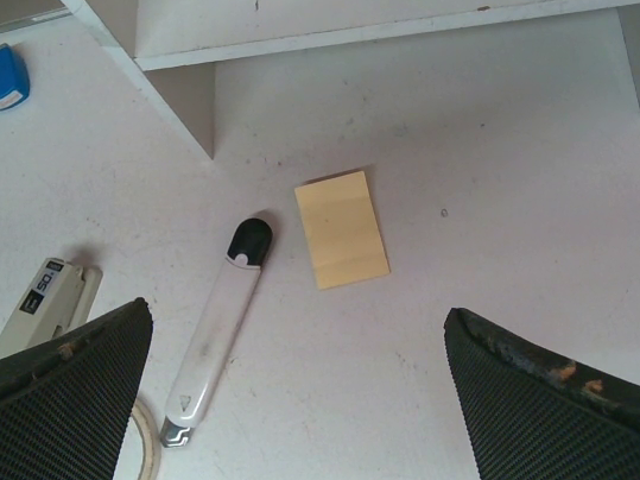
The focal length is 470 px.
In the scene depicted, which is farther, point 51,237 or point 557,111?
point 51,237

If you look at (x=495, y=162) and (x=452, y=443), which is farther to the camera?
(x=495, y=162)

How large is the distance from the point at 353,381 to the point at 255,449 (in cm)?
8.0

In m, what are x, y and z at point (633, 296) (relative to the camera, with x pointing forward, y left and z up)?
(0.303, -0.199, -0.036)

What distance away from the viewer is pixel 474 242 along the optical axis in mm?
326

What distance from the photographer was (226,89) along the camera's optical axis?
387mm

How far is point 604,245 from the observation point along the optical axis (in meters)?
0.31

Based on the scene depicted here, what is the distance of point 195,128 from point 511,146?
8.90 inches

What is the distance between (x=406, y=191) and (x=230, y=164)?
136 mm

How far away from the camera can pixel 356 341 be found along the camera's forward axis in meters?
0.32

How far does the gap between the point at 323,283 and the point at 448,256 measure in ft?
0.29

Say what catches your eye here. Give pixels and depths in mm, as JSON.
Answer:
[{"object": "small blue block", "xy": [0, 79], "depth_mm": 401}]

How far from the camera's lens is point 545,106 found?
0.35m

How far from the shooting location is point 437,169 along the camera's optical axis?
0.34m

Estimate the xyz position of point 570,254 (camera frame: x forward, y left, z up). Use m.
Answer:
(0.315, -0.165, -0.010)

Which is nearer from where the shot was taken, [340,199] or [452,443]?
[452,443]

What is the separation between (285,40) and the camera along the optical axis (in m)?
0.25

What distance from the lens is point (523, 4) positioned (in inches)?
9.16
